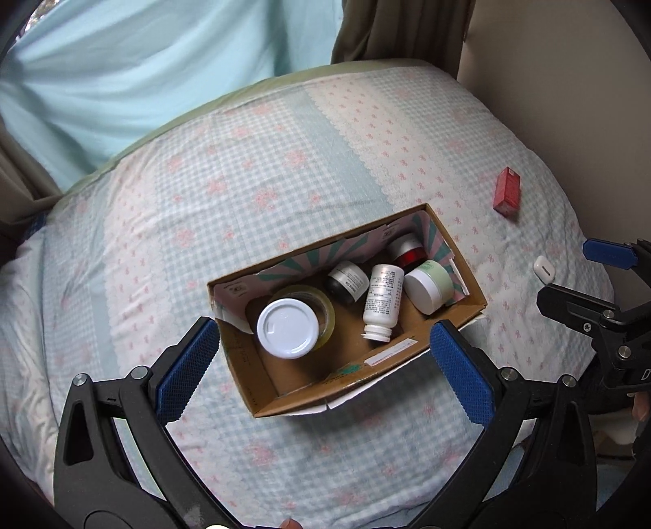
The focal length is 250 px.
Query: Because of the small red carton @ (x=507, y=195), which side of the frame is the risky lane, right or left?
A. right
B. left
Result: A
Query: Turning the picture 90 degrees clockwise into portrait, which half would hold the white lid @ (x=427, y=285), the top or bottom?
A. bottom
B. top
Result: A
Query: Suppose a fan blew on the small red carton @ (x=507, y=195) from the side that faces away from the centre of the picture. Which way would it get pushed, left or right?
A. left
B. right
Result: A
